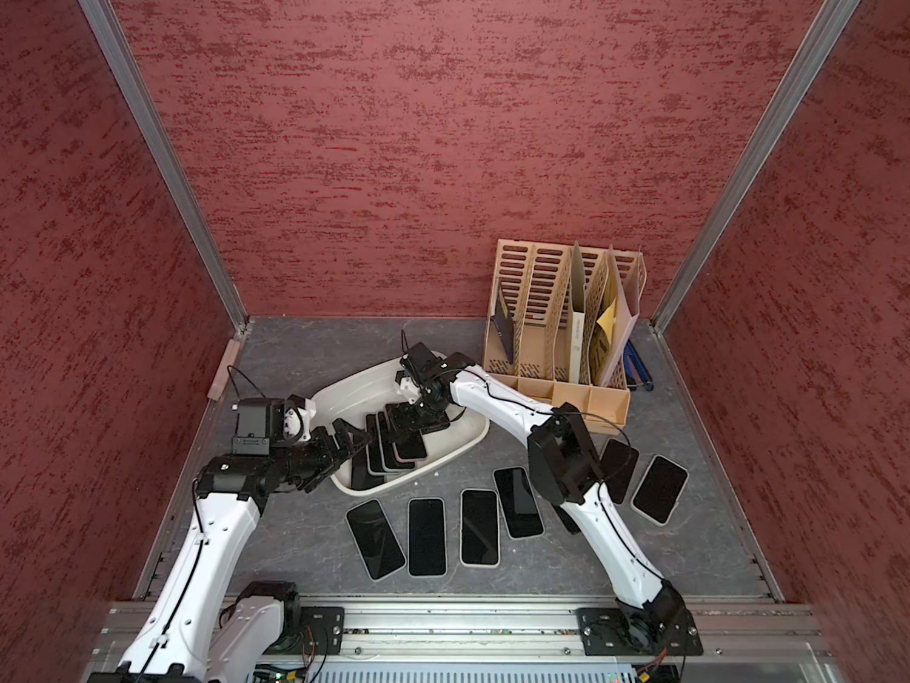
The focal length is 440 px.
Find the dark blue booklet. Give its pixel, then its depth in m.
(502, 319), 1.135 m
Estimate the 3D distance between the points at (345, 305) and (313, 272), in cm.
13.8
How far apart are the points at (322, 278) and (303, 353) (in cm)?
20.7
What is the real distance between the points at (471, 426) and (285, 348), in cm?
53.9
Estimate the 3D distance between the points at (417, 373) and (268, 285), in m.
0.595
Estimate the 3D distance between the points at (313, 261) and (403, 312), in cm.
28.5
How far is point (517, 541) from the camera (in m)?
0.853
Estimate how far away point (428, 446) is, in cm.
97.8
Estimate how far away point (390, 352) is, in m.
1.169
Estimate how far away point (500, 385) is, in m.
0.708
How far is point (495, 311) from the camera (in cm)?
101.2
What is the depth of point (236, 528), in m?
0.494
